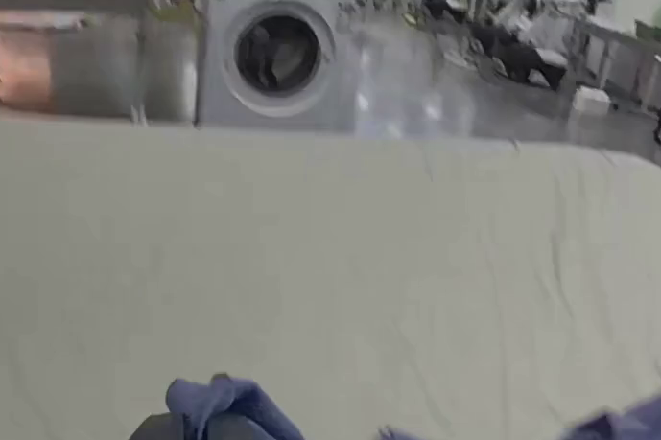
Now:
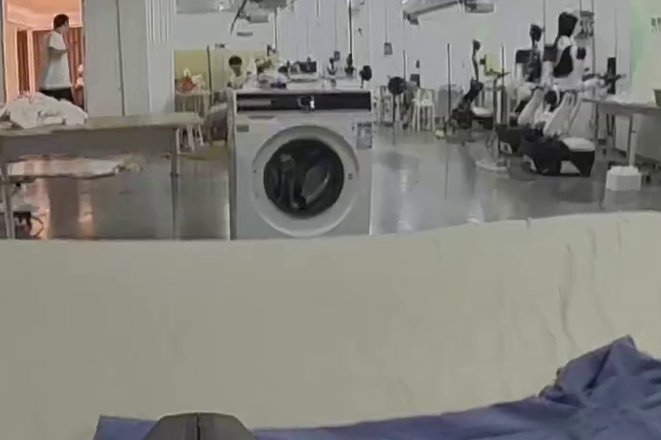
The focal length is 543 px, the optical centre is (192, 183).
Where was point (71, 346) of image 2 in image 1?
[40, 256]
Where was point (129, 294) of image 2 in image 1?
[101, 190]
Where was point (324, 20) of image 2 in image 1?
out of view
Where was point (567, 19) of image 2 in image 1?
out of view
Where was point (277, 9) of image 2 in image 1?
out of view
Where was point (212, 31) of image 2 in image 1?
out of view
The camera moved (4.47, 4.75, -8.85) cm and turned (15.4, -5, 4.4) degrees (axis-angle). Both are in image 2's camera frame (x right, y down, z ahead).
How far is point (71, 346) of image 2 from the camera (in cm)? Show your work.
Match in image 1: (40, 256)
Lens distortion: too large to triangulate
Depth ≈ 66.2 cm
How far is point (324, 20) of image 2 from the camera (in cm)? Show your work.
Match in image 1: out of view, so can't triangulate
Depth ≈ 808.8 cm
